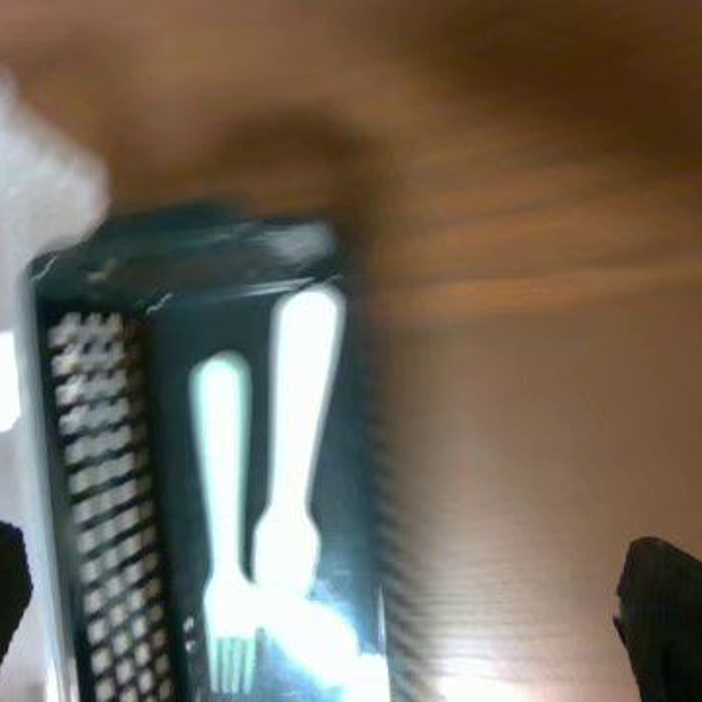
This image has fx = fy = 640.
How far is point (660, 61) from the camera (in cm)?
28.0
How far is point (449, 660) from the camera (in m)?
0.299
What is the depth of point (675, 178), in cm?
27.9
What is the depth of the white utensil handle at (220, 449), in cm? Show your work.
Physical size ~ 10.6 cm
Opposite edges: (220, 353), (220, 570)
Apparent size = 570 - 353 = 217 px
Distance = focal length * physical size / apparent size = 640 * 10.6 / 217 = 31.3 cm
